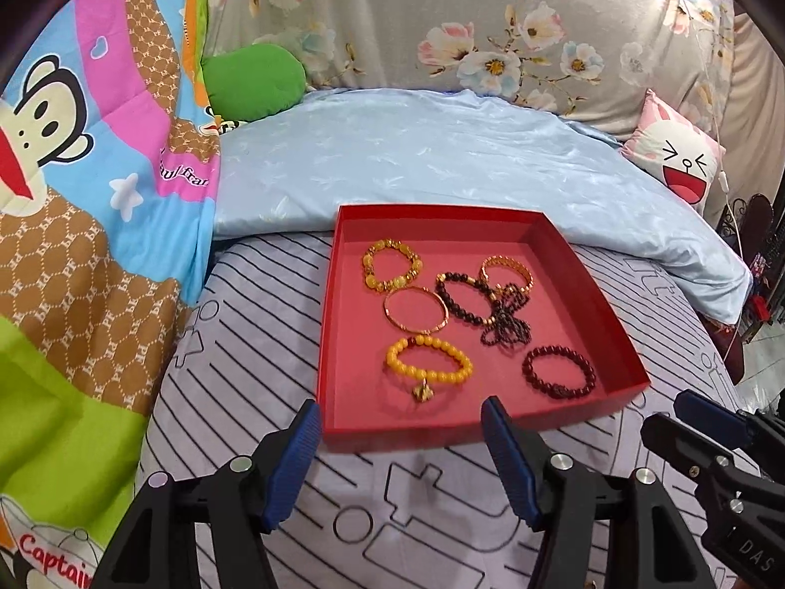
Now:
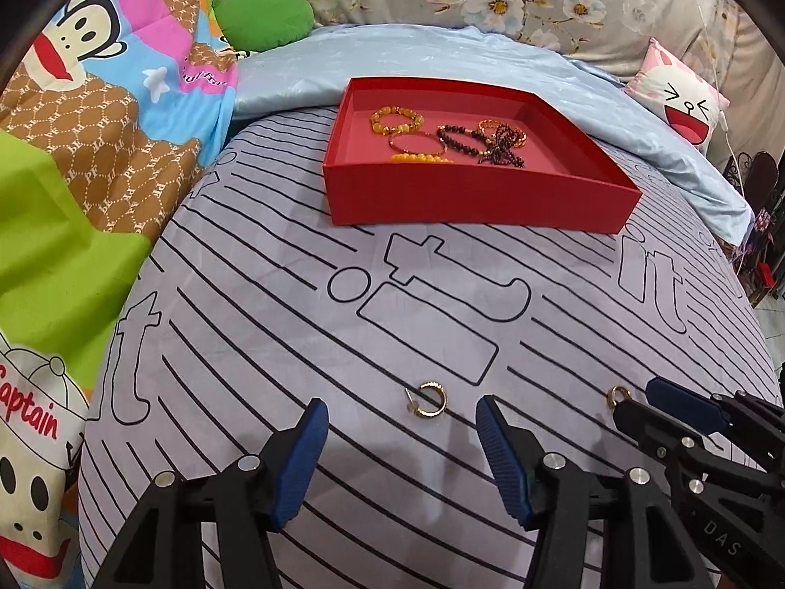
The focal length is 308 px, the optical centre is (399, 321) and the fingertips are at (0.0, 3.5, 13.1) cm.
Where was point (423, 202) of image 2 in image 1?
[421, 435]
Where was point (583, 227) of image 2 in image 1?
[585, 420]
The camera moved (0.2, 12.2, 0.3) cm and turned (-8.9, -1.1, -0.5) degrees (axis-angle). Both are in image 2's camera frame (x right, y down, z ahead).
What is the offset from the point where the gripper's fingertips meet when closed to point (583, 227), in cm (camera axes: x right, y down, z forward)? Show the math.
Same point in image 1: (585, 420)
Lens distortion: too large to triangulate
Depth ≈ 20.7 cm
Right of the camera ≈ 14.8 cm
Down from the camera ≈ -7.5 cm
Offset = (right, down, depth) − fingertips = (14.8, -7.5, 20.7) − (0.0, 3.5, 13.1) = (14.8, -11.0, 7.6) cm
Between the fingers? no
